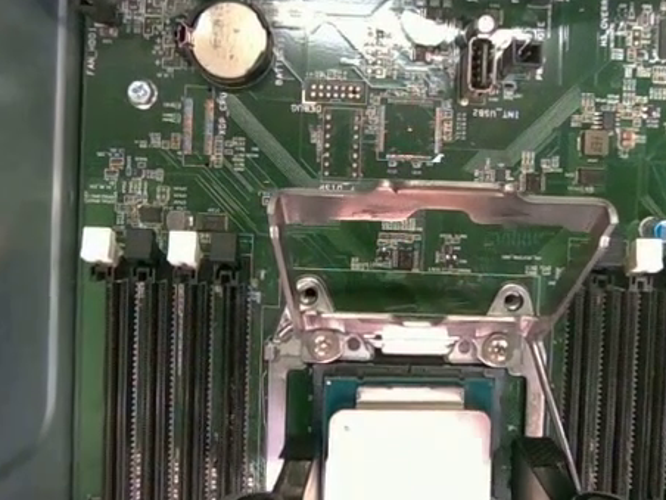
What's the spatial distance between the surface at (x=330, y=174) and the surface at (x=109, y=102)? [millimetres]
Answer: Straight line: 63mm.
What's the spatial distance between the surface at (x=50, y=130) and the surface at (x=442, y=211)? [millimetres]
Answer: Straight line: 105mm.
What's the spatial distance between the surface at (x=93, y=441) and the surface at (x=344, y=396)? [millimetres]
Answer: Straight line: 71mm.
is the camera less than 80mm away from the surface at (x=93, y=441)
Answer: No
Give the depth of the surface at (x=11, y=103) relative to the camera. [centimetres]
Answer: Approximately 13.8cm.
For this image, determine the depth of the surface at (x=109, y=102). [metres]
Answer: Roughly 0.162m.
